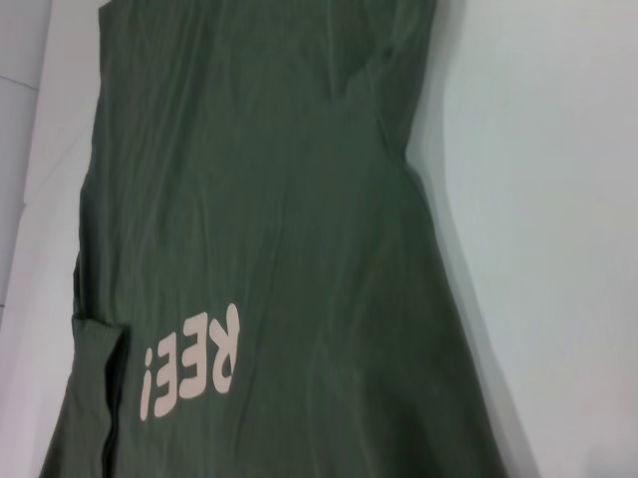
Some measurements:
distance from camera to the spot at (488, 293):
8.9 inches.
3D distance between the spot at (488, 293) and the spot at (31, 413):
25.0 inches.
d(the spot at (392, 216), the spot at (103, 404)):
12.3 inches.
distant one of the spot at (31, 413), the spot at (103, 404):
The spot at (31, 413).
the spot at (183, 142) depth (from camera):
19.3 inches.
